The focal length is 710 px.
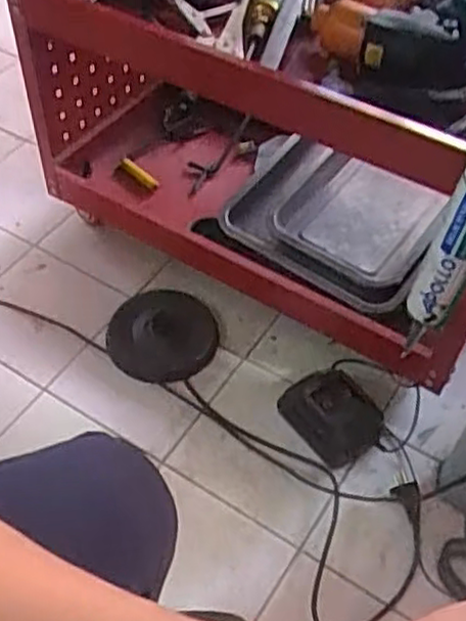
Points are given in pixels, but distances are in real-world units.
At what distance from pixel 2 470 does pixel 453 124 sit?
560 mm

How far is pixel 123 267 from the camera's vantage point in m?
1.09

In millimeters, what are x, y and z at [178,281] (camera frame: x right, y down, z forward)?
(-81, -42, 1048)

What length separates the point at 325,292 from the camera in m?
0.97

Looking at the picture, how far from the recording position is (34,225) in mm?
1118

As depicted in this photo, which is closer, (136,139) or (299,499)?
(299,499)

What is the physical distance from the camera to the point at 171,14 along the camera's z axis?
2.804 feet

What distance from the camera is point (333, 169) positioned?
1042mm

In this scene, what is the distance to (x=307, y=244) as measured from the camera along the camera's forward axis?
98.5cm

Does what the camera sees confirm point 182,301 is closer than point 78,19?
No

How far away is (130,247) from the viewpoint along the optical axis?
3.553 ft

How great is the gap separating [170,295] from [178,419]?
205mm

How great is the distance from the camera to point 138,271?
3.569 ft

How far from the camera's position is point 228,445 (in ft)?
3.00

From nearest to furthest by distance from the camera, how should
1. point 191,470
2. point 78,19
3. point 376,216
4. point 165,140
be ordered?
point 78,19 → point 191,470 → point 376,216 → point 165,140

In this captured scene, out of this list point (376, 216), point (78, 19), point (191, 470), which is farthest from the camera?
point (376, 216)

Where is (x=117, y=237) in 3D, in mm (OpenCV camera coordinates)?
(-178, -111, 1089)

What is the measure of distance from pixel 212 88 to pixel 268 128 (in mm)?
365

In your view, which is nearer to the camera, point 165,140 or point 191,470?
point 191,470

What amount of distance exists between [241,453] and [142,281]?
0.31m

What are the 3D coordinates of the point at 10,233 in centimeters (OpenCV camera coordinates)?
(-34.9, -12.1, 110.7)

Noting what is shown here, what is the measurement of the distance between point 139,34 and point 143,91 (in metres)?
0.36

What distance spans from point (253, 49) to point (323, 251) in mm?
295
